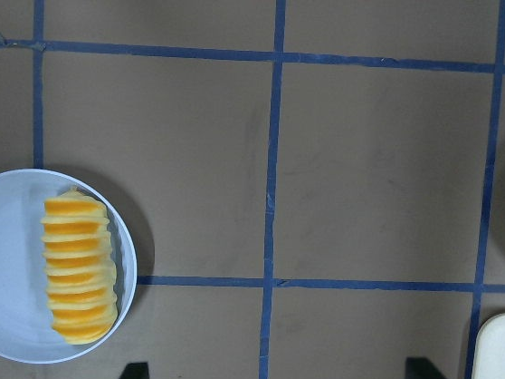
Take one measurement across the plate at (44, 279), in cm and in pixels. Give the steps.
True size ≈ 20.2 cm
Opposite edges: (44, 170), (44, 363)
Size in the image = 363 - 170 = 193 px
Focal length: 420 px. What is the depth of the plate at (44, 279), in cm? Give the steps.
Depth = focal length × true size / size in the image = 420 × 20.2 / 193 = 44.0 cm
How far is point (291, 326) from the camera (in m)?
0.468
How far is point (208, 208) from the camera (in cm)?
44.9
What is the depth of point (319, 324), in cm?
46.9
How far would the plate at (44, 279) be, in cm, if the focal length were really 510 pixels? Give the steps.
Depth = focal length × true size / size in the image = 510 × 20.2 / 193 = 53.4 cm
